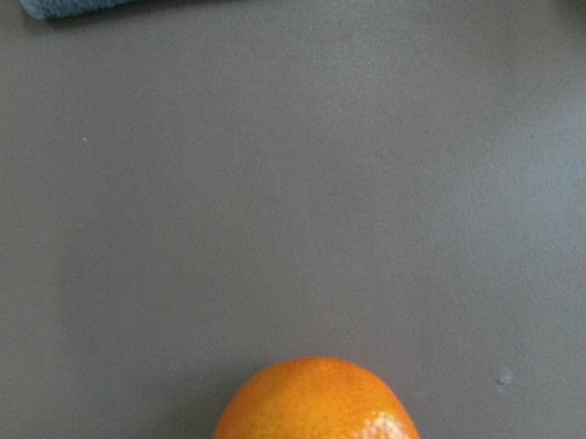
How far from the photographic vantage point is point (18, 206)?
176 mm

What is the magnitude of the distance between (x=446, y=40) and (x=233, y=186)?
0.113 metres

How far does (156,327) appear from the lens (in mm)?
173

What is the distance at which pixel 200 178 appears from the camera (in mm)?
179

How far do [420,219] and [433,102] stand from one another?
0.051 meters

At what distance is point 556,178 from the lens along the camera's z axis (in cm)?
18.2

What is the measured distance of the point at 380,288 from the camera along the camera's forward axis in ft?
0.579

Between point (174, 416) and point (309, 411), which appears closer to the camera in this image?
point (309, 411)

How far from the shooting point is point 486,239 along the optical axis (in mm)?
179

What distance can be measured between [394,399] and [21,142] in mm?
179

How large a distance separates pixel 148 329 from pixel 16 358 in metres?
0.054

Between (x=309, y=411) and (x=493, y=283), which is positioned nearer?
(x=309, y=411)

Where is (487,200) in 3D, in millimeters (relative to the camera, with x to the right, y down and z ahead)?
(82, -7, 181)

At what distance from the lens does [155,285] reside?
0.573 feet

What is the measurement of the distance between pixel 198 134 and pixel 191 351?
9.0cm

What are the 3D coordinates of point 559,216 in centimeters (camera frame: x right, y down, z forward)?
(11.4, -0.1, 18.1)

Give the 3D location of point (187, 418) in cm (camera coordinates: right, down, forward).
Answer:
(-4.3, 8.1, 17.1)

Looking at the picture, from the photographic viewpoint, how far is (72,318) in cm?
17.3

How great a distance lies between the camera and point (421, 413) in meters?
0.173

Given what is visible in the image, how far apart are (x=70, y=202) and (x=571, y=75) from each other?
0.223m

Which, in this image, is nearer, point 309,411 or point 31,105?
point 309,411
